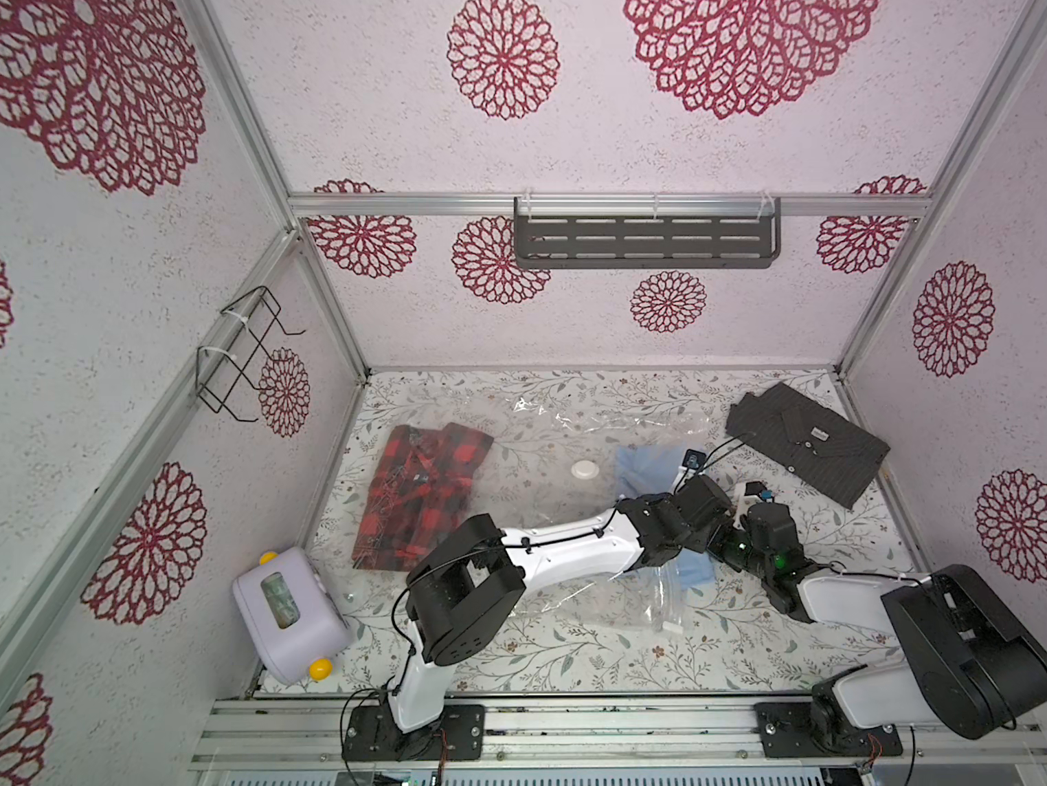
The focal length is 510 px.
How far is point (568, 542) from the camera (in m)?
0.548
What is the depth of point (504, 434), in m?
1.115
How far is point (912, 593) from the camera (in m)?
0.485
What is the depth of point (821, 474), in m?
1.018
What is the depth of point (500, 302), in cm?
113.6
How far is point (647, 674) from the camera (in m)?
0.810
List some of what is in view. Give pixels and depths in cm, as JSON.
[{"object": "dark grey striped folded shirt", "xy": [797, 432], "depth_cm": 109.5}]
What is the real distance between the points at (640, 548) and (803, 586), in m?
0.234
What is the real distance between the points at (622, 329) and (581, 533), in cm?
72.6
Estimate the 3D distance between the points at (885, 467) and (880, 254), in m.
0.452
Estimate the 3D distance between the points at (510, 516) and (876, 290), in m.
0.912
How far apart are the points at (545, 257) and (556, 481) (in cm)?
46.0
